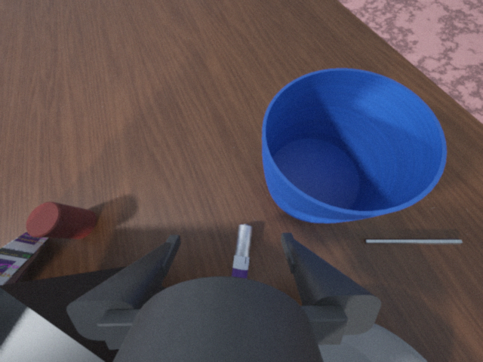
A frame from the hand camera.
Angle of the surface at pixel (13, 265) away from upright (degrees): 0
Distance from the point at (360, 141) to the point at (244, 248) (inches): 6
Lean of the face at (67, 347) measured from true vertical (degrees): 90
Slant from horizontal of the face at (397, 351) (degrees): 54
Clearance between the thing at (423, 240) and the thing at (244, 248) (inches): 4
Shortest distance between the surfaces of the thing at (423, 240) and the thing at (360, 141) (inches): 1
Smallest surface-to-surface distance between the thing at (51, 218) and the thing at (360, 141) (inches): 8
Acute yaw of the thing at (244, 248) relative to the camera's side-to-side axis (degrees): 82
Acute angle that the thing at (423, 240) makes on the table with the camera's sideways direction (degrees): 0
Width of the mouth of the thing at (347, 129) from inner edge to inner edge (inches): 4
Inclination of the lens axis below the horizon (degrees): 69
